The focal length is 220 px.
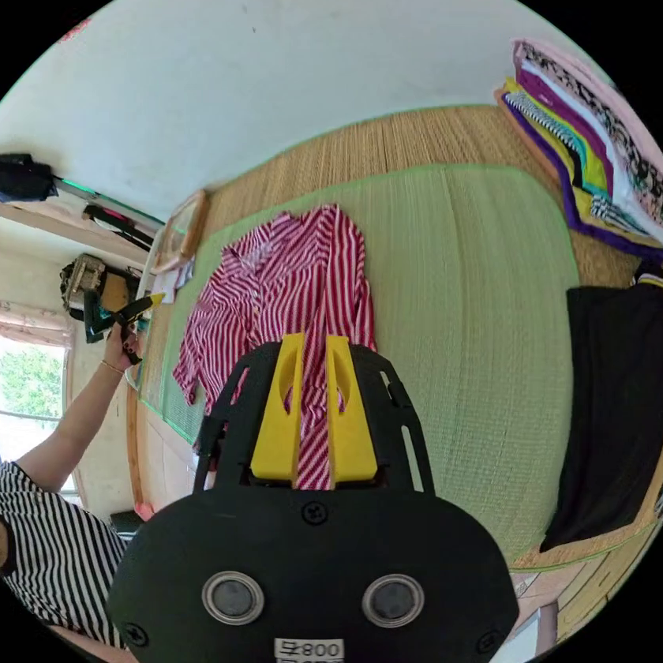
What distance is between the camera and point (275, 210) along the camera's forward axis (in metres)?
0.419

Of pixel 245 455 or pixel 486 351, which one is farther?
pixel 486 351

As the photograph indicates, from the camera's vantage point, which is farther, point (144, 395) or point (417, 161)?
point (144, 395)

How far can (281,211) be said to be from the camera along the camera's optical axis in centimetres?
40.5

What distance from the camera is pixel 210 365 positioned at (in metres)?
0.412

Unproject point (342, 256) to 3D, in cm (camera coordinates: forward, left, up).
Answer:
(30.8, -1.6, 10.8)

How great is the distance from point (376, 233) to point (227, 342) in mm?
328

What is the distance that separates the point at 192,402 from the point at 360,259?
0.460 meters

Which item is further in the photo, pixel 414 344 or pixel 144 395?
pixel 144 395

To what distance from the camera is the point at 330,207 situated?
1.092ft

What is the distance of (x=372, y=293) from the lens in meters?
0.286

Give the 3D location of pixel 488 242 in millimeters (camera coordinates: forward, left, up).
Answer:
(219, -191, 109)

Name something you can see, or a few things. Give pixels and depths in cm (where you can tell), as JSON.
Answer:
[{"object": "shirt", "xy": [282, 280], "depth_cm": 35.8}, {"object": "black garment", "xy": [621, 399]}]

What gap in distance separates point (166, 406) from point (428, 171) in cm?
79.4

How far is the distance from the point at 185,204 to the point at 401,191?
76.8cm

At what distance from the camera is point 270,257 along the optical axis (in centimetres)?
38.3

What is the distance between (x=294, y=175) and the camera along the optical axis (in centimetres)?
41.7

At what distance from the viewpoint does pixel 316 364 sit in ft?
0.972
